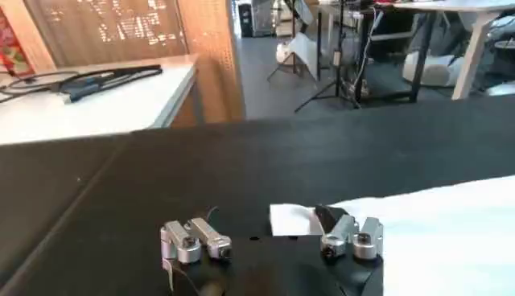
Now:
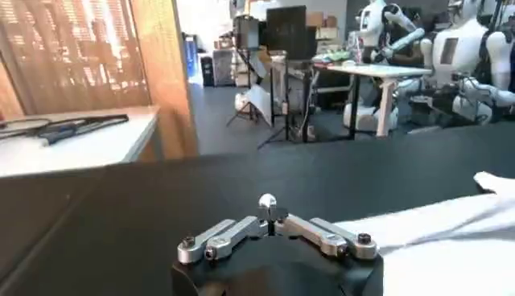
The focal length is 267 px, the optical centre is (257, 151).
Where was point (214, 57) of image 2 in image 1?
[253, 4]
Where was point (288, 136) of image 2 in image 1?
[338, 92]
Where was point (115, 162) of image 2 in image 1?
[145, 125]
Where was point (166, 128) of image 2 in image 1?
[206, 81]
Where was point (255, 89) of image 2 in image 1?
[300, 38]
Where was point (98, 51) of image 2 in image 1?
out of view
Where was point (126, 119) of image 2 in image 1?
[160, 71]
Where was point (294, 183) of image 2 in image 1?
[418, 171]
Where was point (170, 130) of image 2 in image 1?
[211, 84]
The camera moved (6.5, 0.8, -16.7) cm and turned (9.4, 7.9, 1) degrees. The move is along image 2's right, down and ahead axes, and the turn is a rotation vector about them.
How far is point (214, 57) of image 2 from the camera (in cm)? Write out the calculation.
Same point in image 1: (253, 4)
Lens distortion: small
Without the rotation = (253, 4) rotated by (-9.4, -7.9, -1) degrees = (215, 56)
Disparity in x = 215 - 214 = 1 px, too small to triangulate
Depth ≈ 598.7 cm
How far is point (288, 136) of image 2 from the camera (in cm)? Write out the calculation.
Same point in image 1: (338, 92)
Lens distortion: small
Without the rotation = (338, 92) rotated by (-9.4, -7.9, -1) degrees = (297, 137)
Disparity in x = 297 - 288 = 9 px, too small to triangulate
Depth ≈ 254.6 cm
